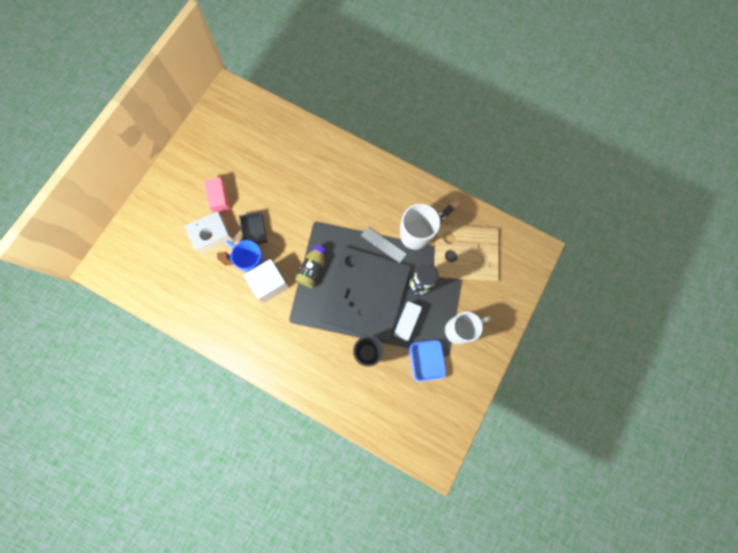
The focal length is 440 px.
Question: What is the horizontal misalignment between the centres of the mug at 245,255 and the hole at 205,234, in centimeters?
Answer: Approx. 13 centimeters

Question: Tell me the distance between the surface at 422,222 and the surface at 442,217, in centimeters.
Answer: Approx. 5 centimeters

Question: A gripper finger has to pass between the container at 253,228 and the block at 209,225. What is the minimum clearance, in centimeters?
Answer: Approx. 3 centimeters

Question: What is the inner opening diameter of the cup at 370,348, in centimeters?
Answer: Approx. 6 centimeters

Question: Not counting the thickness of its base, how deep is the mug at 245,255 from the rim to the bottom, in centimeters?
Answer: Approx. 8 centimeters

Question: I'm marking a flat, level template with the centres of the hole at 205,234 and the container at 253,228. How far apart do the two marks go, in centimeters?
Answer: Approx. 11 centimeters

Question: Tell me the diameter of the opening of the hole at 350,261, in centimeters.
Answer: Approx. 3 centimeters

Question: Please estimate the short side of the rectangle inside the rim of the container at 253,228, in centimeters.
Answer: Approx. 5 centimeters

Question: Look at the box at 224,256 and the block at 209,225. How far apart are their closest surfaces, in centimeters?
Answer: Approx. 4 centimeters

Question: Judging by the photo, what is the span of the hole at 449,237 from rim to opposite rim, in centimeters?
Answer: Approx. 4 centimeters

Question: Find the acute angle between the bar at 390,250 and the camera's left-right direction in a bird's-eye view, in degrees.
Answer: Approx. 36°

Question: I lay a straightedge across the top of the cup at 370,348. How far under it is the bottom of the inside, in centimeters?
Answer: Approx. 8 centimeters

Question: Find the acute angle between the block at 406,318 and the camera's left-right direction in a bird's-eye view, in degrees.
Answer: Approx. 67°

